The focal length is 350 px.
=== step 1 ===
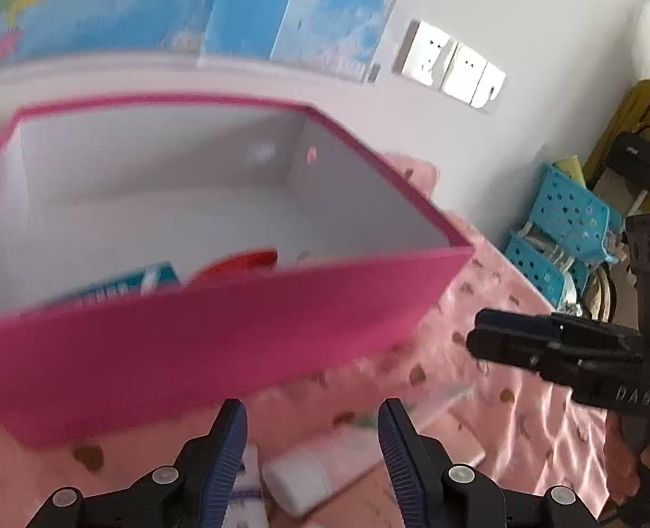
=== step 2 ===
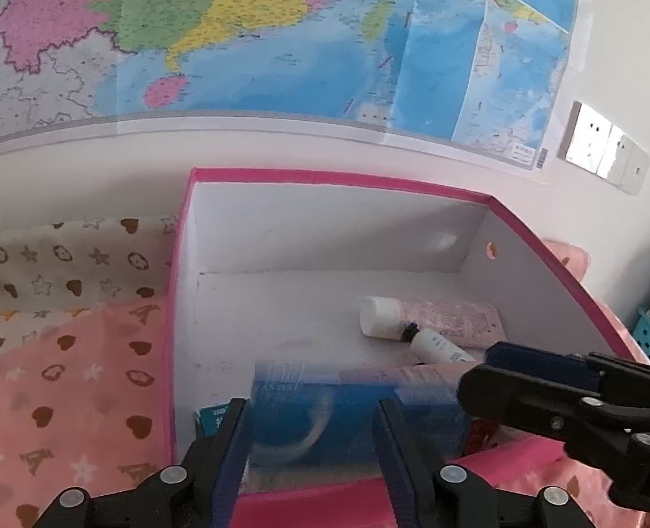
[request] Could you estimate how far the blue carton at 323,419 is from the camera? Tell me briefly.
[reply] About 11.4 centimeters from the camera.
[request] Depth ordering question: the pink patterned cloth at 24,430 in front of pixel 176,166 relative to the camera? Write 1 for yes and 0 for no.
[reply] 1
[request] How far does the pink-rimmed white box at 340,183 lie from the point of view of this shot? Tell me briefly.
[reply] The pink-rimmed white box at 340,183 sits about 29.3 centimeters away.
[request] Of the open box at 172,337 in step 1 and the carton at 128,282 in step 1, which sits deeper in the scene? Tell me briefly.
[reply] It would be the carton.
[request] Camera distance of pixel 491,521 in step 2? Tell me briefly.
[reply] That's 5.3 centimeters.
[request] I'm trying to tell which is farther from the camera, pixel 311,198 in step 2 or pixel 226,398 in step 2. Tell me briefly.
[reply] Pixel 311,198 in step 2, it's more distant.
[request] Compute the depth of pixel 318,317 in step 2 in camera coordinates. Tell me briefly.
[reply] 29.8 centimeters from the camera.
